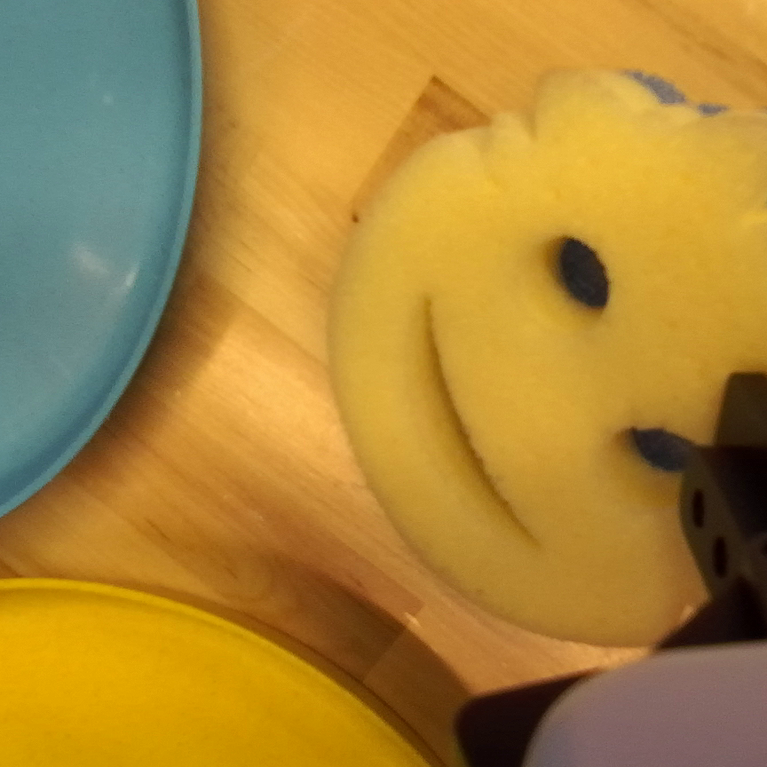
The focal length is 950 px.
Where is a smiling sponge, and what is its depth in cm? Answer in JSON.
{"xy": [586, 272], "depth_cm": 17.9}
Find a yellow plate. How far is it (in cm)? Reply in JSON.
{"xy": [48, 745], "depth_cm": 28.0}
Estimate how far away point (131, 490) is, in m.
0.258
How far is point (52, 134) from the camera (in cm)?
23.6
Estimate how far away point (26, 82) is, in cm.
23.4
